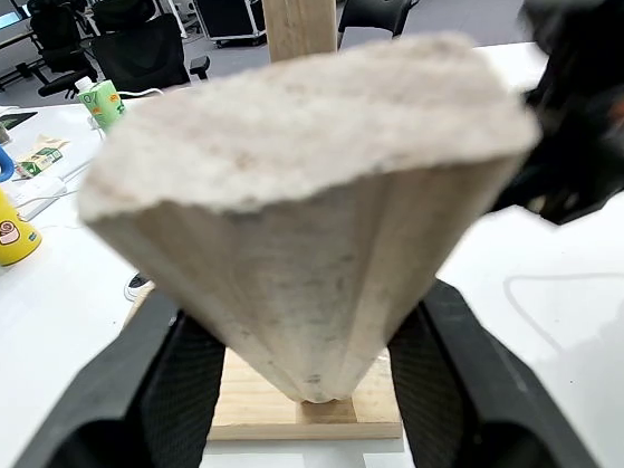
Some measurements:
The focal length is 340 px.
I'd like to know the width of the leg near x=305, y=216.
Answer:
Roughly 4.5 centimetres.
